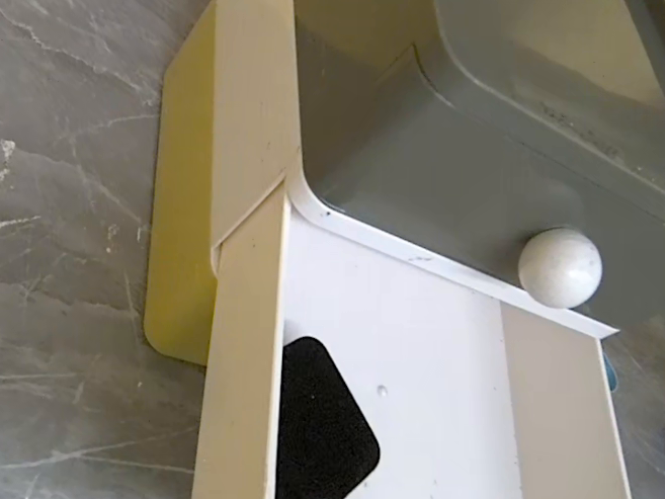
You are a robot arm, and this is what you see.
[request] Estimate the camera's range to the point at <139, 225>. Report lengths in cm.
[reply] 38.5 cm.
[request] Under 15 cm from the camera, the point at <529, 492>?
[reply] No.
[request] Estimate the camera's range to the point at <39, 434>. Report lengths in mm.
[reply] 295 mm.
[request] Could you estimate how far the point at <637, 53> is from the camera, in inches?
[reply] 14.1 in.
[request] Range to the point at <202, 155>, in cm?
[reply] 35.4 cm.
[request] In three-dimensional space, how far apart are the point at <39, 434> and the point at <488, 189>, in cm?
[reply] 21.8 cm.
